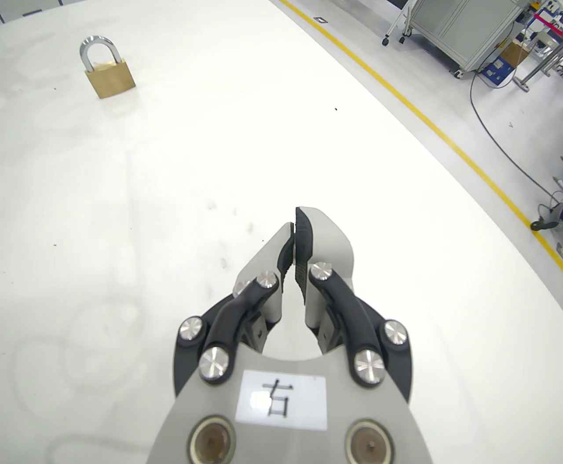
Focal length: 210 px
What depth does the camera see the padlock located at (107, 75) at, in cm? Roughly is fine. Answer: About 22 cm.
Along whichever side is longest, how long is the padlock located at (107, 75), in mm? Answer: 62 mm end to end.
